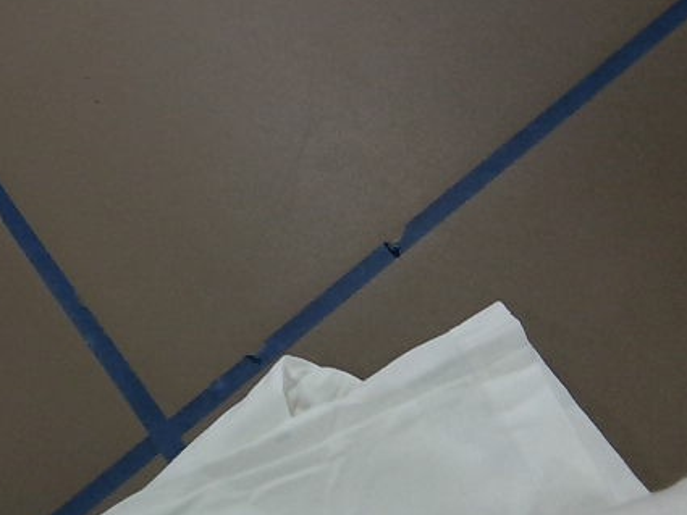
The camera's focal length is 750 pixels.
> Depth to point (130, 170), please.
380 millimeters
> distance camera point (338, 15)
401 millimeters
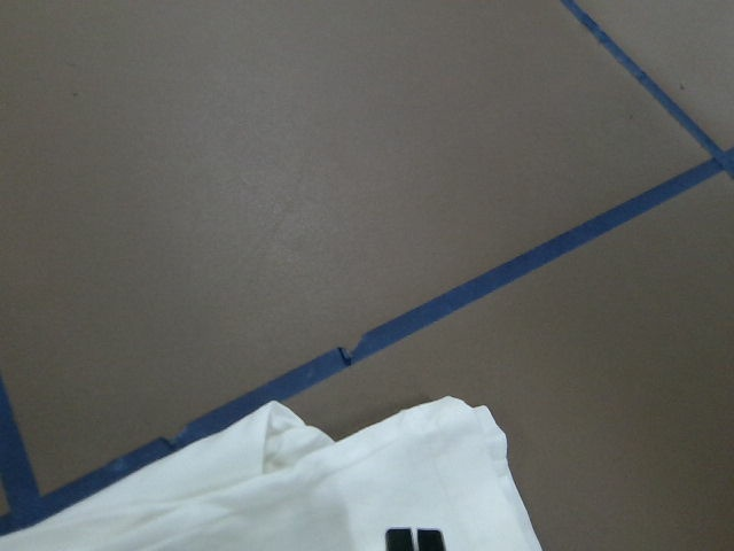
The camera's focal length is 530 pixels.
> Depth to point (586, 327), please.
253 millimeters
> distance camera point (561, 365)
242 millimeters
